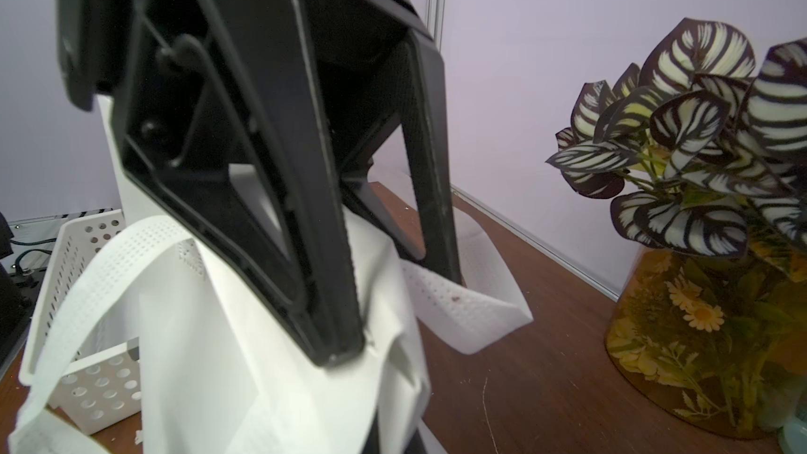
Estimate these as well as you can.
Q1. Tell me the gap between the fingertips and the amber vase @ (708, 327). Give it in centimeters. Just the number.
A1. 32.1

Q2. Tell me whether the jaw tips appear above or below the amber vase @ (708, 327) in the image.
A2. below

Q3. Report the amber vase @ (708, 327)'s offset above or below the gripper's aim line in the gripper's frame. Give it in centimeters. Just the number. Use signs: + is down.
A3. 8.7

